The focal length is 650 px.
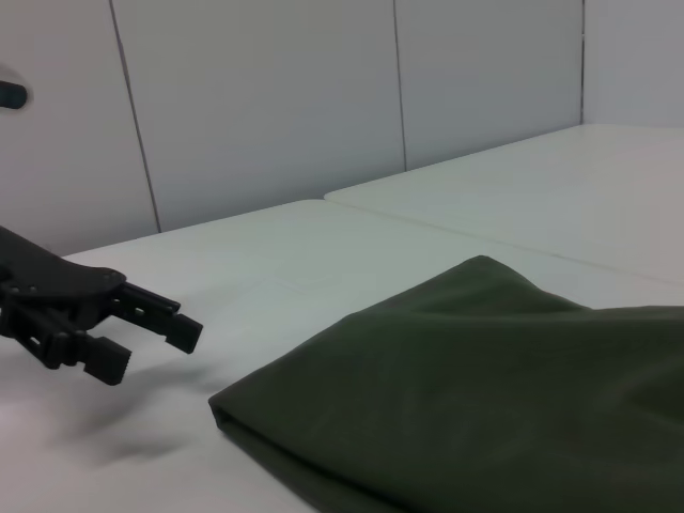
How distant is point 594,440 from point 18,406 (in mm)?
356

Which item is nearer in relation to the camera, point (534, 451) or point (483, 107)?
point (534, 451)

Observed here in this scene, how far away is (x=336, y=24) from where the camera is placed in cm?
92.0

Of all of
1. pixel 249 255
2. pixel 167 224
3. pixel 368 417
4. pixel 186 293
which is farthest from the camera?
pixel 167 224

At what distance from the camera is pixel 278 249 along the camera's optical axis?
70.1cm

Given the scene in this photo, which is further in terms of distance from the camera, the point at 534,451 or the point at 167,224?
the point at 167,224

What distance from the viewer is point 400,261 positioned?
24.29 inches

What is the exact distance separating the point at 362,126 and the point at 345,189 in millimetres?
109

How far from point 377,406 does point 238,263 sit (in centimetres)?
33.5

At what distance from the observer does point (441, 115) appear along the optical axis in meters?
1.06

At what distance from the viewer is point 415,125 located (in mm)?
1039

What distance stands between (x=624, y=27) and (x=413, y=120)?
0.41 m

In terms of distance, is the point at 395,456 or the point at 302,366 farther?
the point at 302,366

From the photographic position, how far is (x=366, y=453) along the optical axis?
1.074 feet

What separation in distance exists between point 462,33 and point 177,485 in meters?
0.89

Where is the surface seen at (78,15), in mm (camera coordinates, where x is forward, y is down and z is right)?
(752, -279, -311)

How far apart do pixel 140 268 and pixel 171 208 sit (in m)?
0.20

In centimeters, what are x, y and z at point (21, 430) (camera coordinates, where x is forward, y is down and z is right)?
(40.2, 10.6, -20.1)

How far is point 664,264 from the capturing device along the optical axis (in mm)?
531

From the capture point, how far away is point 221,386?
0.42m

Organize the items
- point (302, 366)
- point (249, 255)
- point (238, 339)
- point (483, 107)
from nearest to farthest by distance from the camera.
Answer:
point (302, 366)
point (238, 339)
point (249, 255)
point (483, 107)

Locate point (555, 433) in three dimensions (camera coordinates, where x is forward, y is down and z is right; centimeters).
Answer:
(32.8, 8.8, 10.4)

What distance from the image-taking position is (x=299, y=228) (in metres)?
0.77
